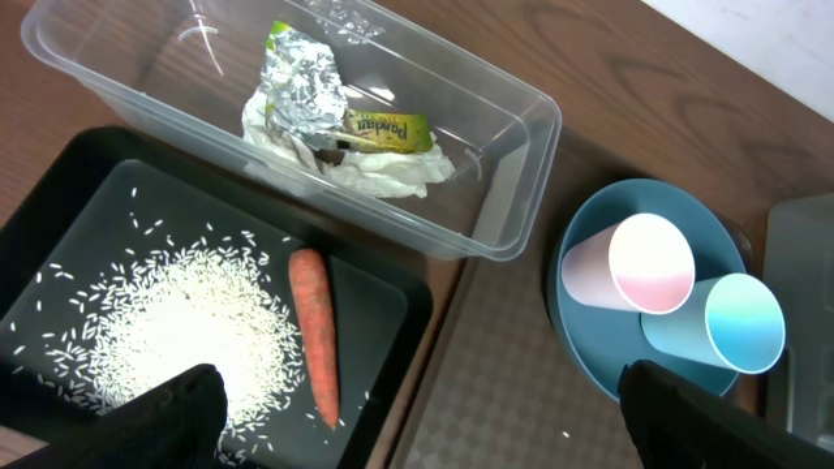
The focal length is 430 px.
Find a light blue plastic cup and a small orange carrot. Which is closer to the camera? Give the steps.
Light blue plastic cup: pixel (722, 305), depth ≈ 35.7 cm
Small orange carrot: pixel (308, 274), depth ≈ 30.9 cm
Depths: 30.9 < 35.7
Closer: small orange carrot
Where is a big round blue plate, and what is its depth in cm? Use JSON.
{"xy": [601, 332], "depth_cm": 38.8}
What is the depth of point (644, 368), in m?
0.087
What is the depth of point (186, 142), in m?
0.295
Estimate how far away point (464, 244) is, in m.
0.271
